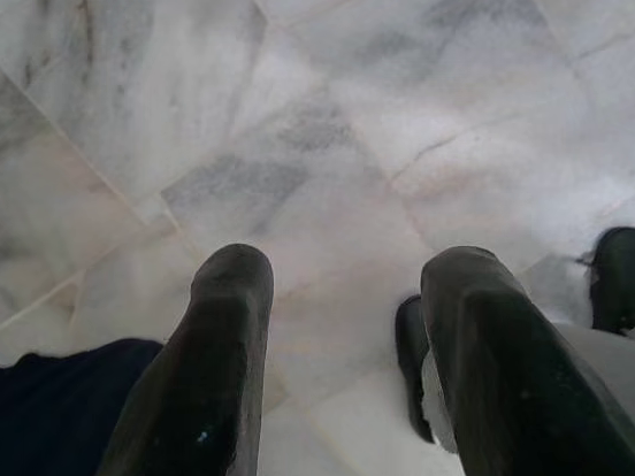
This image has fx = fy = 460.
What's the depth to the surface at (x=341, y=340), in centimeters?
From the lens, the surface at (x=341, y=340) is about 61.4 centimetres away.
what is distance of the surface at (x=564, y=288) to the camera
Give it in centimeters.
By my estimate, the surface at (x=564, y=288) is 60.0 centimetres from the camera.
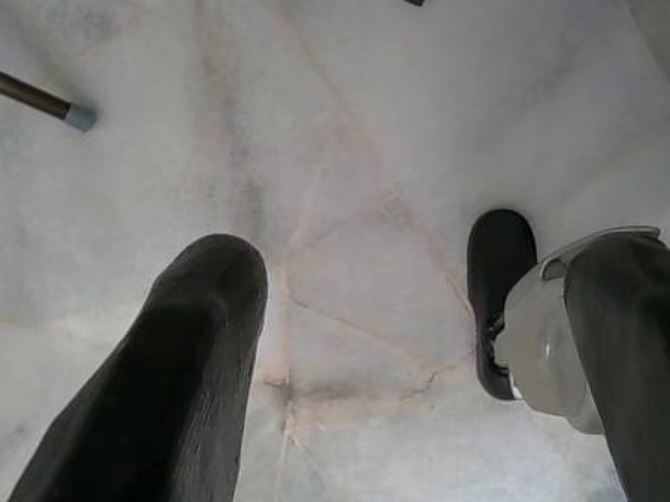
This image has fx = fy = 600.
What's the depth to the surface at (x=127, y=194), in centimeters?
From the lens, the surface at (x=127, y=194) is about 65.7 centimetres away.
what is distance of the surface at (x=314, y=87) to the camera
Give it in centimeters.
By my estimate, the surface at (x=314, y=87) is 61.0 centimetres from the camera.
